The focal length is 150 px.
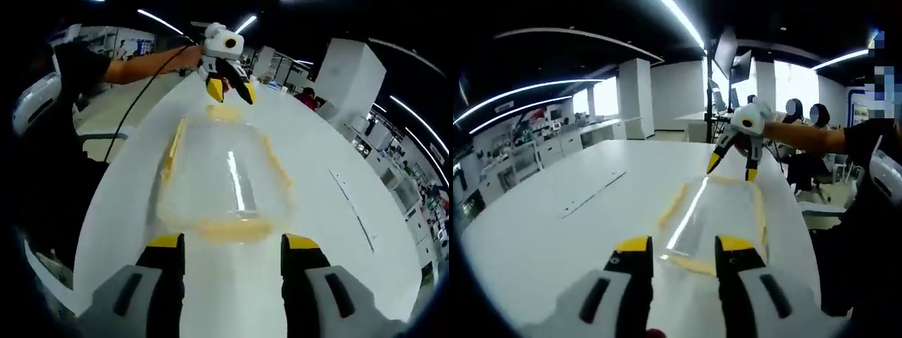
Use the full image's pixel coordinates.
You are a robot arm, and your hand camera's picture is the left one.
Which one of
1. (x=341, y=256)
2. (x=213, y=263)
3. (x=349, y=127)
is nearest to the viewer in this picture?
(x=213, y=263)

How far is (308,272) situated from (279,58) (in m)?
6.871

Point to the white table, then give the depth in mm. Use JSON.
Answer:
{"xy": [323, 232], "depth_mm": 221}

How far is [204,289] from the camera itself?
127mm

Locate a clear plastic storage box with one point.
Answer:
(225,173)

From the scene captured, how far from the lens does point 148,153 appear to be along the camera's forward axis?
0.857 ft

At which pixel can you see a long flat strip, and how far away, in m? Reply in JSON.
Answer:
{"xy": [351, 201], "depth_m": 0.317}

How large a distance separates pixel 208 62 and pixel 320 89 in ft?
11.230

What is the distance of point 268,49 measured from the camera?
4430 millimetres

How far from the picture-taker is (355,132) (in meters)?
1.964

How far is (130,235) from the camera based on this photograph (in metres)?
0.145

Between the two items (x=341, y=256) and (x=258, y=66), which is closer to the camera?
(x=341, y=256)

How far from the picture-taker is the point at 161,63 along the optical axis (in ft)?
0.909

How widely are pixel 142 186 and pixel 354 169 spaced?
0.750 metres

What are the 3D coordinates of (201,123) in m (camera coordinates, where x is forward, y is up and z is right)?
(0.397, 0.135, -0.089)

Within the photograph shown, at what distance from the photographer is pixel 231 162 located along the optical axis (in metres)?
0.303

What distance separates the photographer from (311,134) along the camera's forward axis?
1.992ft

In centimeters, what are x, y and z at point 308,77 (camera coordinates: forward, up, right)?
(283.0, 236.2, 193.6)

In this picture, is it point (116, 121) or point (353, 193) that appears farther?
point (116, 121)

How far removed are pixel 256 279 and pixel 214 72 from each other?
0.335 m
